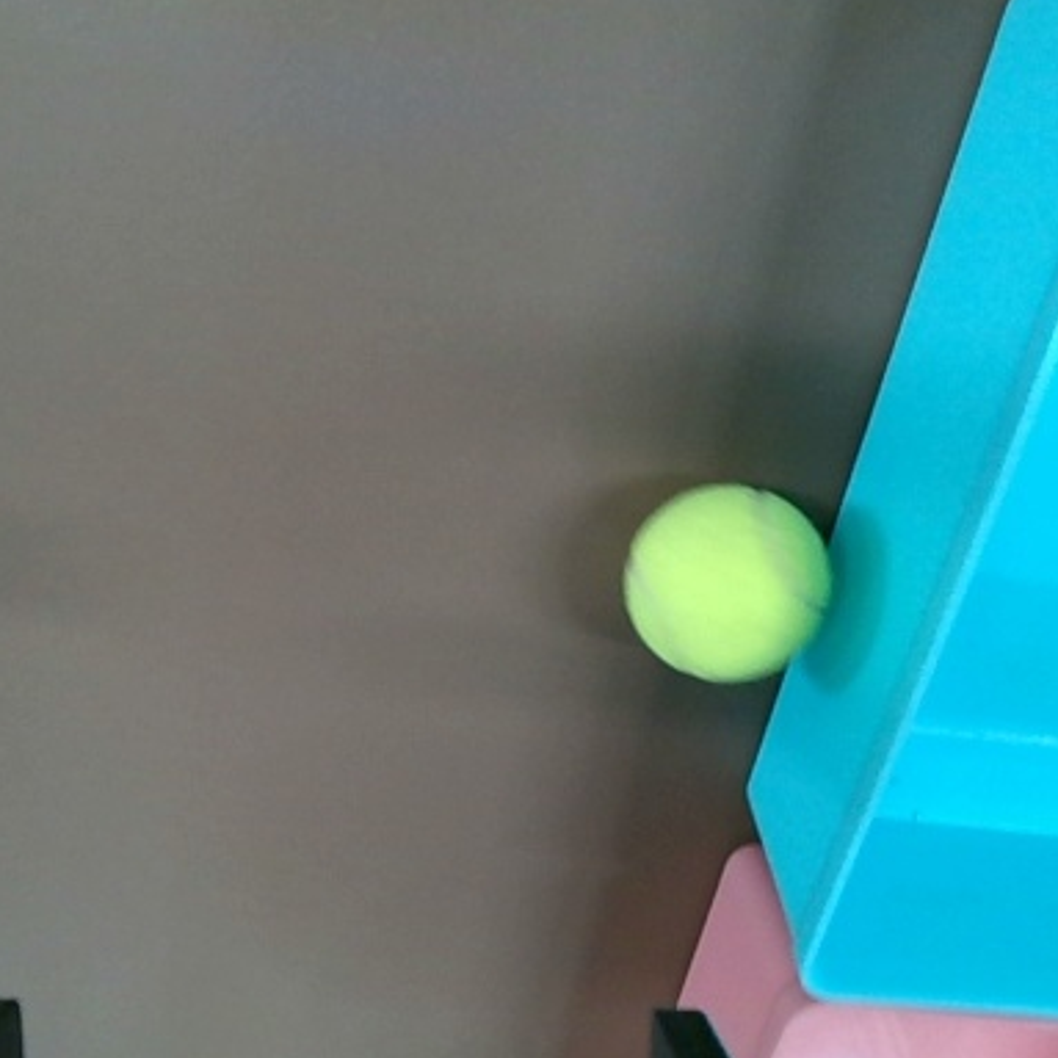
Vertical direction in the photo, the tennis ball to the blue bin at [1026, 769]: down.
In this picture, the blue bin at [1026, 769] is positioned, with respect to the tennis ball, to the right.
